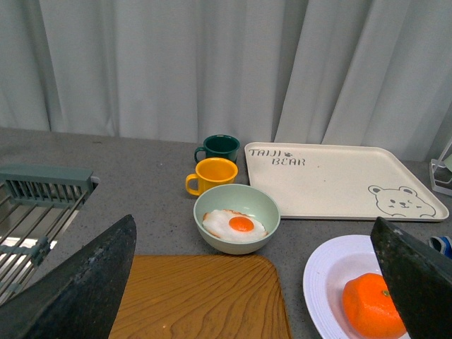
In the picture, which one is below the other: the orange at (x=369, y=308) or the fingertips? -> In the picture, the orange at (x=369, y=308) is below the fingertips.
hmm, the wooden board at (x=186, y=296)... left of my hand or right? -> Pretty sure it's left.
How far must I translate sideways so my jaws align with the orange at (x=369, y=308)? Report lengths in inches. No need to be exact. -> I'd say 6 inches to the right.
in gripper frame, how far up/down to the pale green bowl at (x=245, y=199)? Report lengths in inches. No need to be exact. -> Go 9 inches down.
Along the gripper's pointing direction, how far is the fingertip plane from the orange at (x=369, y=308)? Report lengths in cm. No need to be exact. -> It's 12 centimeters.
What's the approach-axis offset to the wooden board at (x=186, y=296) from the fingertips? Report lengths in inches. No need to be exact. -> About 6 inches.
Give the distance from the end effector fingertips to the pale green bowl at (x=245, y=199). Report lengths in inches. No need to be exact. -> I'd put it at 15 inches.
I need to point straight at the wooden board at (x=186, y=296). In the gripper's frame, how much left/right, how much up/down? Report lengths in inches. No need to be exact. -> Go 2 inches to the left and 10 inches down.
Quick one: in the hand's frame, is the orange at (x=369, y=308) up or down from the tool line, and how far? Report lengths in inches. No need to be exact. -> In the gripper's own frame, the vertical correction needed to align with the orange at (x=369, y=308) is 9 inches down.
